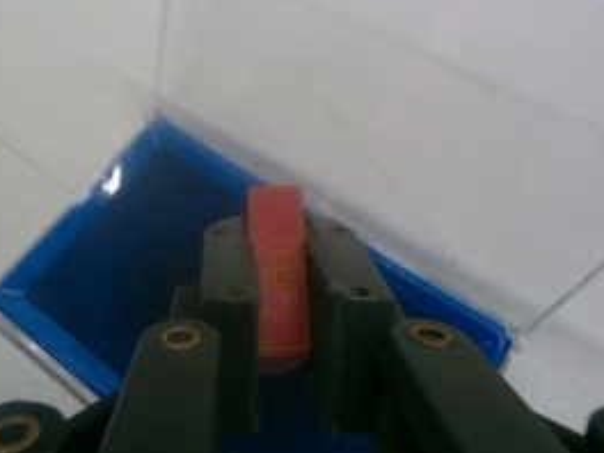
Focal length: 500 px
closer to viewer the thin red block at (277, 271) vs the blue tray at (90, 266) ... The thin red block.
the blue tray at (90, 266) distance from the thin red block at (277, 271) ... 80 mm.
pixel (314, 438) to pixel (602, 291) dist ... 108 mm.
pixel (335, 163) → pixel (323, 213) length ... 21 mm.
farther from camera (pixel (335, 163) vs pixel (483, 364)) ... Pixel (335, 163).
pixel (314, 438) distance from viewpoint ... 134 mm.
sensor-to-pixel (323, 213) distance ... 178 mm.
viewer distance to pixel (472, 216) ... 183 mm.
